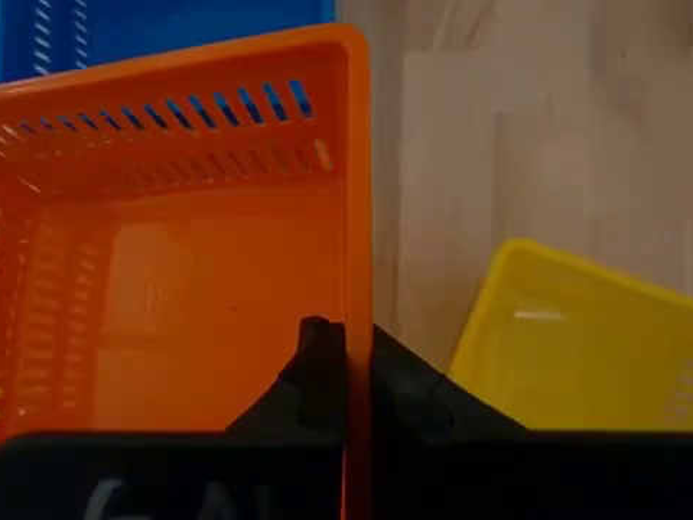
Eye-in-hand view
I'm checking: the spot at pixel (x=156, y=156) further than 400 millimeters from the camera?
no
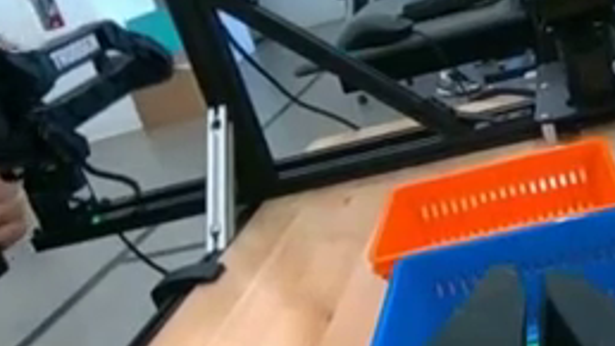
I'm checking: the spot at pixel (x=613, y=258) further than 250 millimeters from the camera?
yes
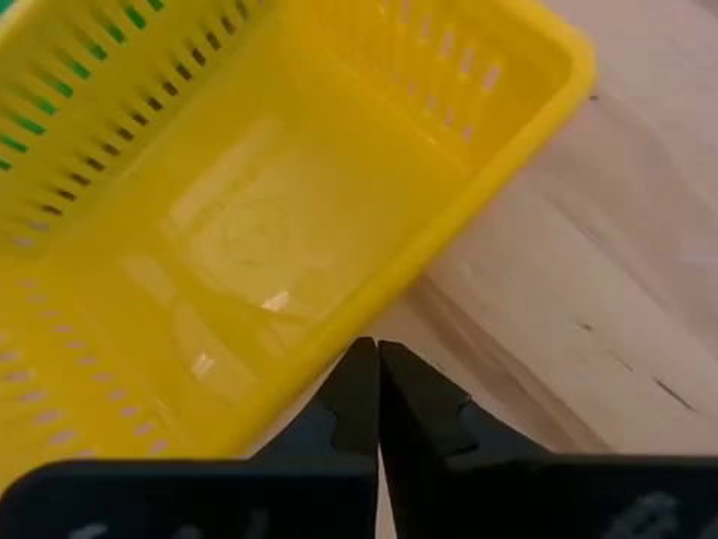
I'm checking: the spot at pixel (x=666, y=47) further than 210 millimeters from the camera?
no
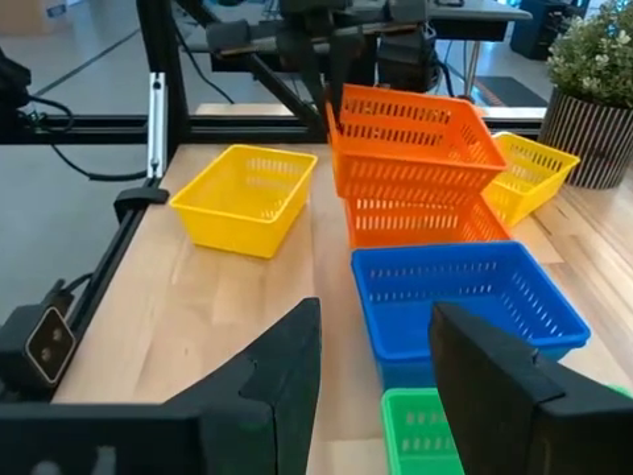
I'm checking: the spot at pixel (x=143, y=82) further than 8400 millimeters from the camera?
no
